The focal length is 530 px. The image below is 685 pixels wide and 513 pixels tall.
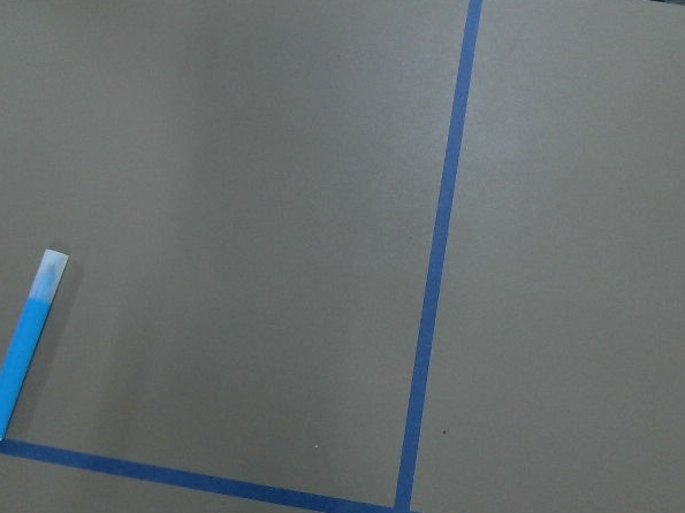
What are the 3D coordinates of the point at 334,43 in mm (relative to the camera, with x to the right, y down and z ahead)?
(-6, -164, 409)

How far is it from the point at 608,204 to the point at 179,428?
0.338 metres

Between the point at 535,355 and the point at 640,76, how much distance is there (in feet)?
0.749

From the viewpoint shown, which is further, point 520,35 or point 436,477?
point 520,35

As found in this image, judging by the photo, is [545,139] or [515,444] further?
[545,139]

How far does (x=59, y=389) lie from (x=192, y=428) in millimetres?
96

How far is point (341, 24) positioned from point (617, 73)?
21.3 cm

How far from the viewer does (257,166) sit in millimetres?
390

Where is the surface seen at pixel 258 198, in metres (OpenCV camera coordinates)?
(-0.061, -0.042, 0.385)

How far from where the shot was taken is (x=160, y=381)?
1.178 feet

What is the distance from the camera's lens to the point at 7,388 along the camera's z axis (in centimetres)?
34.8

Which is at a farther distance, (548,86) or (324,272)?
(548,86)

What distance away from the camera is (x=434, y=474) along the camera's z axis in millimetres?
347

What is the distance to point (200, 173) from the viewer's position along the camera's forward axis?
389mm

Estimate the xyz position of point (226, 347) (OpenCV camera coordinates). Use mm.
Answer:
(-80, 63, 363)

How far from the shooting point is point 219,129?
395 mm

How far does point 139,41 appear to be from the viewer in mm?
410

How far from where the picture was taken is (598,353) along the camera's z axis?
362 mm

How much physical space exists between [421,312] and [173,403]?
180 millimetres

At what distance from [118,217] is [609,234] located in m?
0.352

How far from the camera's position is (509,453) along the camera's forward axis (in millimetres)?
349
